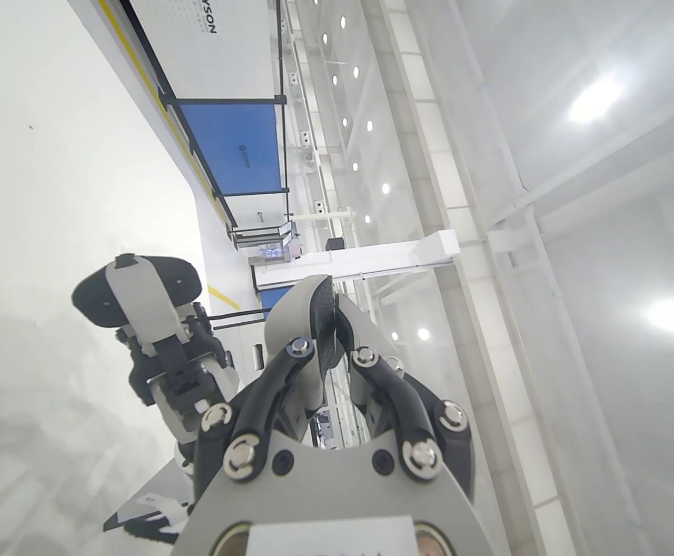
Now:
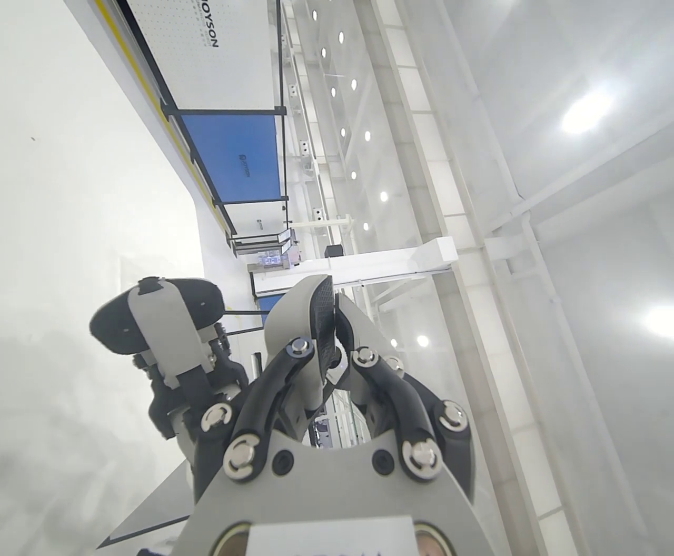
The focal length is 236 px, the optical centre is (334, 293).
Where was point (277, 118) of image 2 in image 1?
[277, 107]
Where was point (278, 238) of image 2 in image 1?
[279, 230]
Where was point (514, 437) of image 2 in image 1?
[512, 428]
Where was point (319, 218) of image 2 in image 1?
[320, 211]
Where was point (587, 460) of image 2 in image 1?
[585, 452]
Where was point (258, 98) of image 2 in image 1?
[258, 86]
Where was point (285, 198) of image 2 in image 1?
[286, 190]
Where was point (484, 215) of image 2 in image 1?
[487, 207]
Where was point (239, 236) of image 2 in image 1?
[240, 229]
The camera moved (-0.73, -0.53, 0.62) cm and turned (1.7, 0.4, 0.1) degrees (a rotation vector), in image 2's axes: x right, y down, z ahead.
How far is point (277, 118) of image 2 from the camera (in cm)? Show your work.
Match in image 1: (277, 107)
Lens distortion: small
With the camera's turn undone = (277, 107) rotated by (-1.7, -0.4, -0.1) degrees = (276, 118)
Shift in x = 276 - 277 = -1 px, too small to triangulate
Depth by eye ≈ 212.3 cm
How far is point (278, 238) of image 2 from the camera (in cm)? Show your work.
Match in image 1: (279, 230)
Lens distortion: small
With the camera's turn undone = (279, 230) rotated by (-1.7, -0.4, -0.1) degrees = (278, 237)
Shift in y = 237 - 238 = -1 px, too small to triangulate
Depth by eye ≈ 404.9 cm
